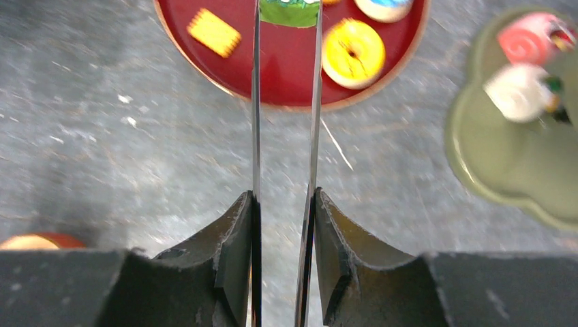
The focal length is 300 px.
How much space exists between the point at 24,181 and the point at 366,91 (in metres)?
0.361

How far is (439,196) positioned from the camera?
1.132 ft

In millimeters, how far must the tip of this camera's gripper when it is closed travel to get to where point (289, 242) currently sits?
183

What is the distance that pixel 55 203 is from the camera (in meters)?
0.293

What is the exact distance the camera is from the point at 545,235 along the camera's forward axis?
360 mm

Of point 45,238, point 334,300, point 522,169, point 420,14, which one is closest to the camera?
point 334,300

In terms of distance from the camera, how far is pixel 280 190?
322 millimetres

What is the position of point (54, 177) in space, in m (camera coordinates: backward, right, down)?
(-0.294, -0.235, 0.013)

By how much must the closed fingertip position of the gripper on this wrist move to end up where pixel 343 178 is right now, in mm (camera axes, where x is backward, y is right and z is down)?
(-182, 65, -1)

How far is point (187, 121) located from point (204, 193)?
0.257 ft

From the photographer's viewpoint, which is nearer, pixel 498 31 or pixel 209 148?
pixel 209 148

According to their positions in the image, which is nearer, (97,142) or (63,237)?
(63,237)

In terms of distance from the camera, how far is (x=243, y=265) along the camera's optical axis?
0.356 feet

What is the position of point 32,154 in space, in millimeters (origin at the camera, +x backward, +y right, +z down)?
(-293, -256, -10)

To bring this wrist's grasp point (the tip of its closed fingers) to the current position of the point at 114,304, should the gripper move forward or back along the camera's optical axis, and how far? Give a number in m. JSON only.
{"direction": "back", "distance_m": 0.115}

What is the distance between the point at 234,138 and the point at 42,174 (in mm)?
194

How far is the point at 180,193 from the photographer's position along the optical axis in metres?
0.309

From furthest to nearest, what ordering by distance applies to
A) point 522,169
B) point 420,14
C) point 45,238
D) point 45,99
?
point 522,169 > point 420,14 > point 45,99 > point 45,238

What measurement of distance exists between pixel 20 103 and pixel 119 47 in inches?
4.38

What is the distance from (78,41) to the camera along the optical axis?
0.998 ft

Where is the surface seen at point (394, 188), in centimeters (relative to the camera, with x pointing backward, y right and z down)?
(-33.9, 12.4, 2.7)

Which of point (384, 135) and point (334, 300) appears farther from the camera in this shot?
point (384, 135)

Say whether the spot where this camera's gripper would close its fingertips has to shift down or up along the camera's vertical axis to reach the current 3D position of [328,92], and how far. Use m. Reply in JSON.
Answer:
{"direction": "up", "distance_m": 0.096}

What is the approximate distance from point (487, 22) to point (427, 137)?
0.557 feet

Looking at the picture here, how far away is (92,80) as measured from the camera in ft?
0.997

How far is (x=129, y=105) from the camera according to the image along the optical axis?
1.008ft

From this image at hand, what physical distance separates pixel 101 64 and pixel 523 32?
1.520 feet
